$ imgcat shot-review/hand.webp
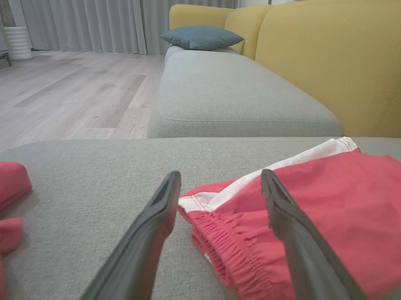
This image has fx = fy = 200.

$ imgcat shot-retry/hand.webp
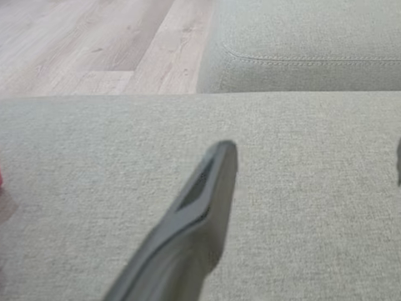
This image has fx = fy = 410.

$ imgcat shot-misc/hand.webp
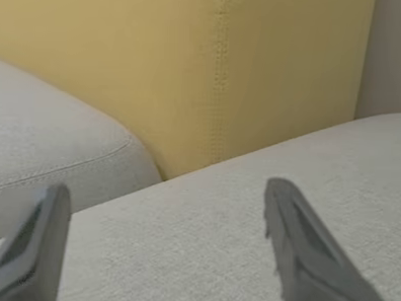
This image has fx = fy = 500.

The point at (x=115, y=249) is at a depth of 296 millimetres.
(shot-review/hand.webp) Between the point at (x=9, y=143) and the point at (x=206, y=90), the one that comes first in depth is the point at (x=206, y=90).
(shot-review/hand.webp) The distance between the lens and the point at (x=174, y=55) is 1249 millimetres.
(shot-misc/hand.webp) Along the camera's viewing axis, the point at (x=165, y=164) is 637 millimetres out.
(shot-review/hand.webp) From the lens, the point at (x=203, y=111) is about 530 millimetres away.
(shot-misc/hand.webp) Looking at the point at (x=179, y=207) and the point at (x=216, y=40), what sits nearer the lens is the point at (x=179, y=207).
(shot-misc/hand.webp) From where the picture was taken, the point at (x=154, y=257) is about 287 millimetres away.
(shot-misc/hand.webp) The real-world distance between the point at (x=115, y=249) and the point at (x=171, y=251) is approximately 34 millimetres.
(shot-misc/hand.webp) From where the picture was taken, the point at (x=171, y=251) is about 291 millimetres away.
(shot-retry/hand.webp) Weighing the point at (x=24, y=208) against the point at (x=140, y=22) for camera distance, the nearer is the point at (x=24, y=208).
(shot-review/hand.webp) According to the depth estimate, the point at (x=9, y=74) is 2030 millimetres from the camera.
